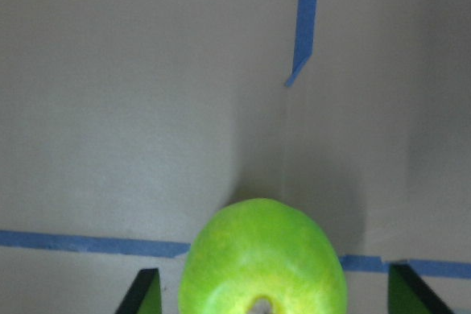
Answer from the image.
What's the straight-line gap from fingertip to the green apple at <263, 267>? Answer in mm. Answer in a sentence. Measured at the fingertips, my distance to the green apple at <263, 267> is 10 mm.
